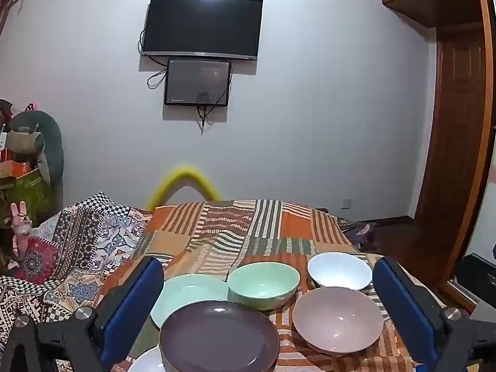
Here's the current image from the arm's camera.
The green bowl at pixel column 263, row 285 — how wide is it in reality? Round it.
14 cm.
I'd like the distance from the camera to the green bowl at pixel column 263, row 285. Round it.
52 cm.
